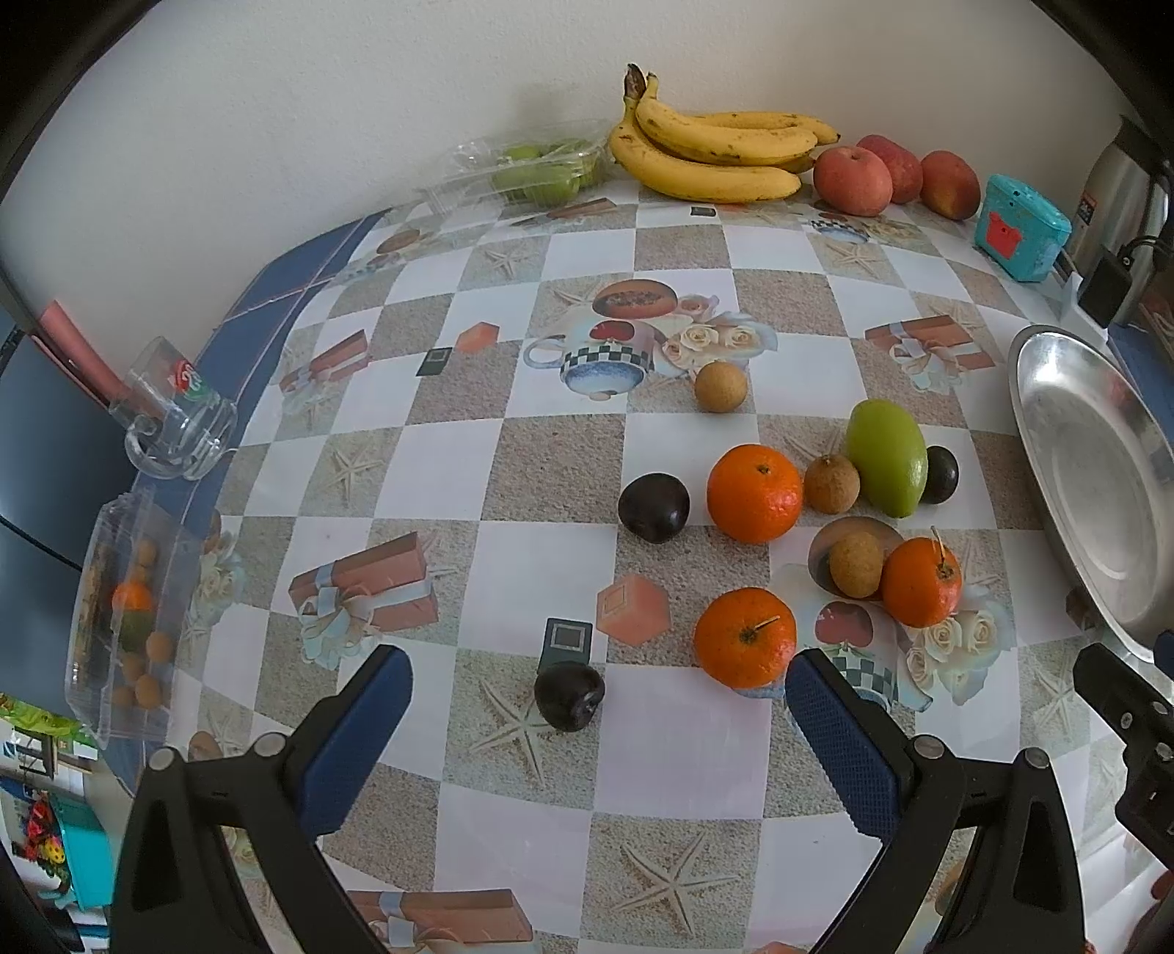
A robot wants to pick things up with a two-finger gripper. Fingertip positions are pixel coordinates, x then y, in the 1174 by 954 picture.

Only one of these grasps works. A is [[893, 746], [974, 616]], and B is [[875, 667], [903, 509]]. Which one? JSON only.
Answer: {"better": "B", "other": "misses"}

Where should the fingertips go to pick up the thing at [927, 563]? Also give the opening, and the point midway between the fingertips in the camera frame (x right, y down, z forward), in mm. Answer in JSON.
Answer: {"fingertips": [[866, 630], [908, 527]], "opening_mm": 53, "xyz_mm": [124, 25, 160]}

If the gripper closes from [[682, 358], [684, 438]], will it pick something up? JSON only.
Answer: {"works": false, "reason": "slips"}

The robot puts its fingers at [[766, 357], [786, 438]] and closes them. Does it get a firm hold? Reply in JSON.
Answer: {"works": false, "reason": "misses"}

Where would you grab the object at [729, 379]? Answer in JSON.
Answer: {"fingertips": [[715, 358], [729, 440]]}

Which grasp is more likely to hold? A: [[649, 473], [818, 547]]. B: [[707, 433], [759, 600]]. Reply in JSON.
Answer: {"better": "B", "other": "blocked"}

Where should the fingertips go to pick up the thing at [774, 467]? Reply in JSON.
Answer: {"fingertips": [[683, 484], [817, 528]]}

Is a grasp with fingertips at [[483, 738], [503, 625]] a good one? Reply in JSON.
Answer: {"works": false, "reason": "misses"}

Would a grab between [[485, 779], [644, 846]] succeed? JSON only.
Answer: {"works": false, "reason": "misses"}

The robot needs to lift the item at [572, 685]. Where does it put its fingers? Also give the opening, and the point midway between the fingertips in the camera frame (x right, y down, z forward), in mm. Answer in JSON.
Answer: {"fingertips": [[560, 756], [581, 638]], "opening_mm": 49, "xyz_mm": [-9, 71, 168]}

